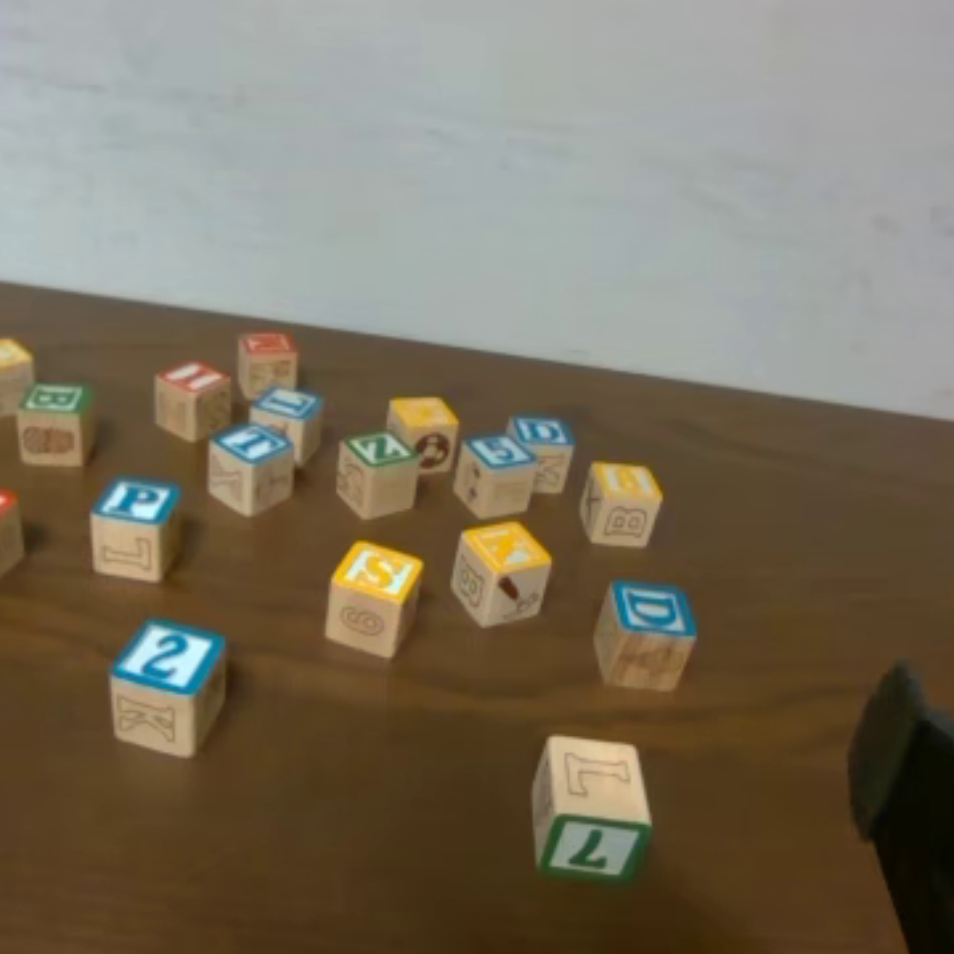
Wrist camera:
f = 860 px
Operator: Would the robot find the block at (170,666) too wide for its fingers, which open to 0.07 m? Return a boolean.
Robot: false
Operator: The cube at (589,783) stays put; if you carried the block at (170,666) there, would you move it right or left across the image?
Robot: right
